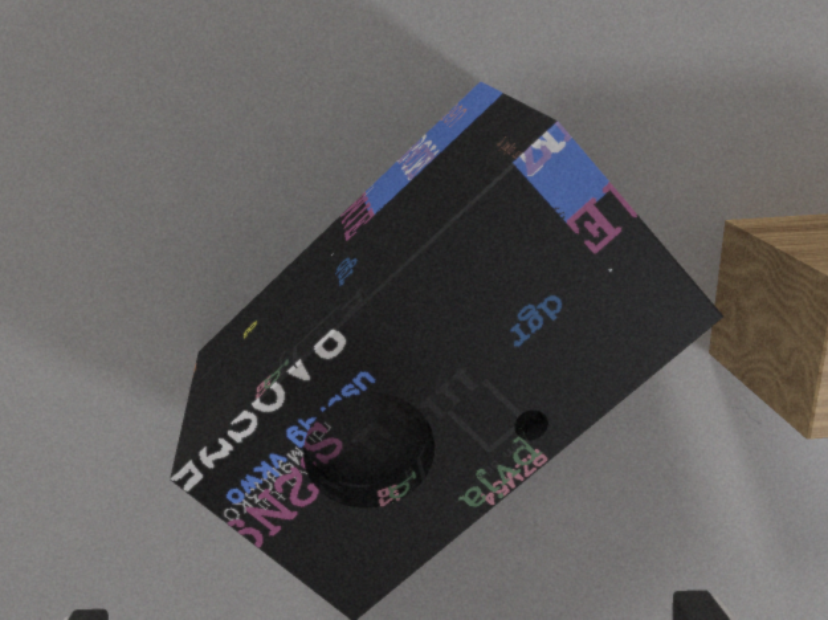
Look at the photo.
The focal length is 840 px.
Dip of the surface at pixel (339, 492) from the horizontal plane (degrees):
90
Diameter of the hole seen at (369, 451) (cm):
2.5
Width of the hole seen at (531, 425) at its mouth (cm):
0.7
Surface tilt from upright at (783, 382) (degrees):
0
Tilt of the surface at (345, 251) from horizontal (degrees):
90
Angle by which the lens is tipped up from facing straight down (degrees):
23
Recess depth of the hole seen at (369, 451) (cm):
0.8
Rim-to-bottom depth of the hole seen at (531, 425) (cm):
0.5
